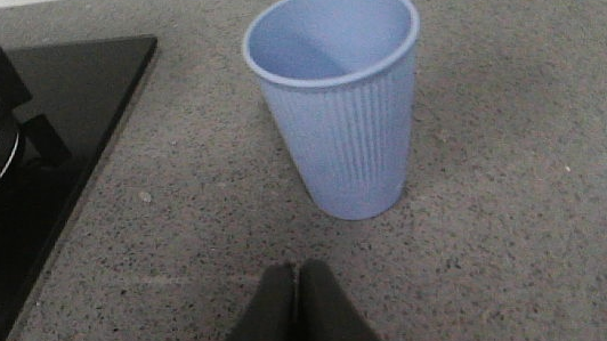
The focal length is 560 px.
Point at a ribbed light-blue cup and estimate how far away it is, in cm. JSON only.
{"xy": [331, 51], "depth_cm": 30.7}
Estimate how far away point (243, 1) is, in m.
0.52
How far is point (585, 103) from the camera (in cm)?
34.5
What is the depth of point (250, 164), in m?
0.36
